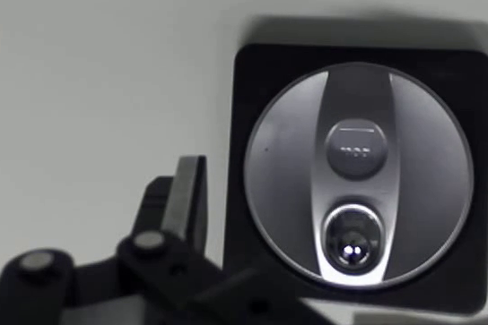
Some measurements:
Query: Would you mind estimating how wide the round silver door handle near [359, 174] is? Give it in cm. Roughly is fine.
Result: around 8 cm
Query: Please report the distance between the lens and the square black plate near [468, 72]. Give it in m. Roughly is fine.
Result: around 0.21 m
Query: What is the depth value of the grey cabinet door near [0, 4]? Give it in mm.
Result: around 246 mm
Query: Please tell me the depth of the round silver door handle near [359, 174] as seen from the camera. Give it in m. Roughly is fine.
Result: around 0.20 m
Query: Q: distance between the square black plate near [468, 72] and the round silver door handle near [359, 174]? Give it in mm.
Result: around 54 mm
